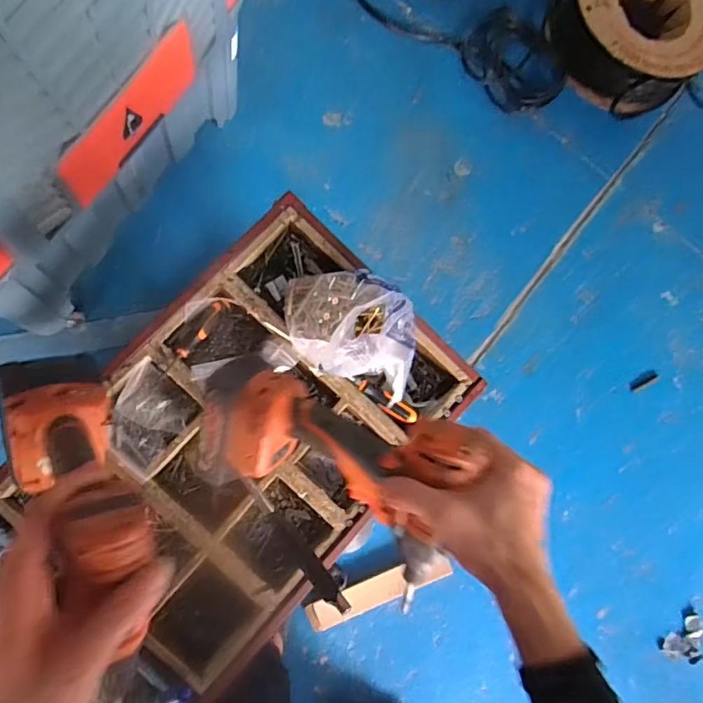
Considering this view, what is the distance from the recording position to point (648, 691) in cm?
131.9

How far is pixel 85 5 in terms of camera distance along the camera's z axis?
629 mm

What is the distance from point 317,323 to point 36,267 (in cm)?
59.8

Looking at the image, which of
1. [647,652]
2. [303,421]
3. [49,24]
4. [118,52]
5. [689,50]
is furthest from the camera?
[689,50]

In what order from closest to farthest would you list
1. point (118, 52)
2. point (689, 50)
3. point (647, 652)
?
point (118, 52) < point (647, 652) < point (689, 50)

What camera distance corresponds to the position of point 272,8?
4.980 ft

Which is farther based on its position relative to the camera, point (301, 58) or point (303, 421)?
point (301, 58)

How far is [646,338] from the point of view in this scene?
4.952 feet

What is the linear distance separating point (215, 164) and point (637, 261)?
3.872 feet

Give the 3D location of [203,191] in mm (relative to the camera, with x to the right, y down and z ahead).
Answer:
(-385, -405, 1370)

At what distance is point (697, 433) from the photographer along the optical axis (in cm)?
149.4

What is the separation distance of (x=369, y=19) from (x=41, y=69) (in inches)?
47.34

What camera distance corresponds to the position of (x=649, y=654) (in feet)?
4.40

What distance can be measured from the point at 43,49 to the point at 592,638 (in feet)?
5.31

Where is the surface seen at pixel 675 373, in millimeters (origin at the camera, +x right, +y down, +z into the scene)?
(884, 70, 1511)

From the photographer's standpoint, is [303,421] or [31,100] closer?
[303,421]

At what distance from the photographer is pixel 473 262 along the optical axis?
146.3 centimetres

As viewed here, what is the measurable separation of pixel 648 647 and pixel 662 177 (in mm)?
1299

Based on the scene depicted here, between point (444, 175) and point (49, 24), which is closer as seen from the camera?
point (49, 24)

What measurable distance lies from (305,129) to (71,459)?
1.30m

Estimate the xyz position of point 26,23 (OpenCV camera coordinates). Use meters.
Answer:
(-0.348, -0.346, 0.568)

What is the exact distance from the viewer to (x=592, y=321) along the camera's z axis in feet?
4.76

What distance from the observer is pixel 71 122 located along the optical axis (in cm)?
71.4
